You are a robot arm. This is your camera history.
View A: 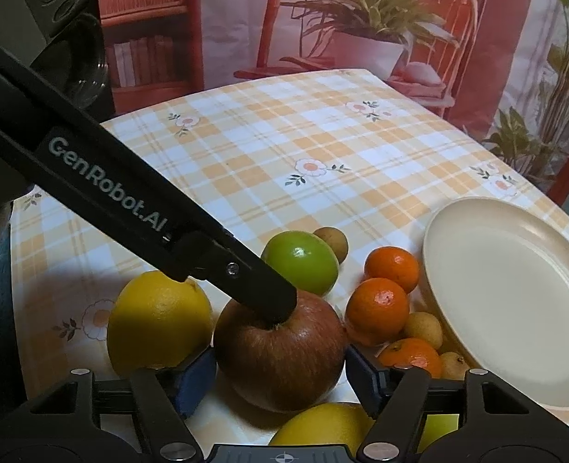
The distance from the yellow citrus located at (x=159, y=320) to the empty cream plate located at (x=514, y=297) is 25.1 centimetres.
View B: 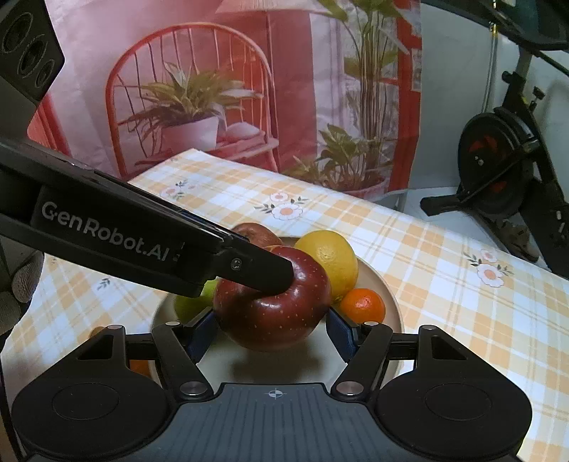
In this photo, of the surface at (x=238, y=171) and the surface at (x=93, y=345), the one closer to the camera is the surface at (x=93, y=345).
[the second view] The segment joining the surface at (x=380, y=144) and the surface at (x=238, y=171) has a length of 52.4 centimetres.
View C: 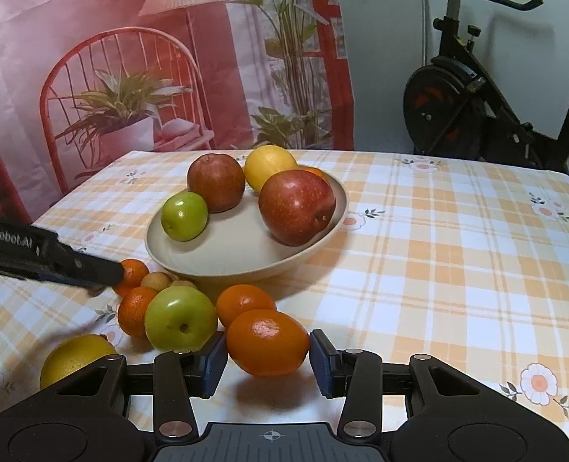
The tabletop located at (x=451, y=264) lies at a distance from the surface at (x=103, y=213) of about 44.1 centimetres.
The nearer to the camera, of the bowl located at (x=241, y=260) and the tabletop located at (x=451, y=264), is the tabletop.
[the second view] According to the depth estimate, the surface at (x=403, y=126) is 71.0 centimetres from the camera.
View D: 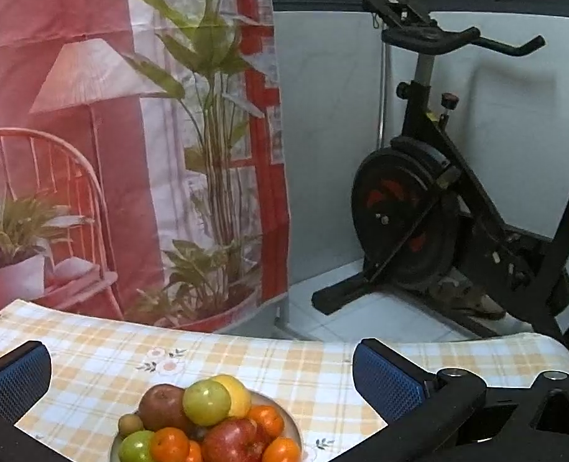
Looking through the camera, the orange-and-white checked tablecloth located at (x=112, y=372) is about 56.5 centimetres away.
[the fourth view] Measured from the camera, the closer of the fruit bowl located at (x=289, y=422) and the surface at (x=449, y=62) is the fruit bowl located at (x=289, y=422).
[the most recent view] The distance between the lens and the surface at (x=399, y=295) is 162.5 centimetres.
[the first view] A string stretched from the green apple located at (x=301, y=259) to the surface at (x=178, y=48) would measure 59.0 centimetres.
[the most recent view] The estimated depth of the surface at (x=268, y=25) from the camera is 104.1 centimetres.
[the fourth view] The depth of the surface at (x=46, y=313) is 70.2 centimetres.
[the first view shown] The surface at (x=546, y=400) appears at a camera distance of 14.5 centimetres.
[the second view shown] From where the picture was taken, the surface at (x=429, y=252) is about 26.2 centimetres away.
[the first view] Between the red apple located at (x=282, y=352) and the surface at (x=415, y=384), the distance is 5.2 centimetres.
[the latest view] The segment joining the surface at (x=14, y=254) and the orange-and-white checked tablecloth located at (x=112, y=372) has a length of 35.1 centimetres.
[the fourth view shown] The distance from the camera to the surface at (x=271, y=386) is 54.7 centimetres.
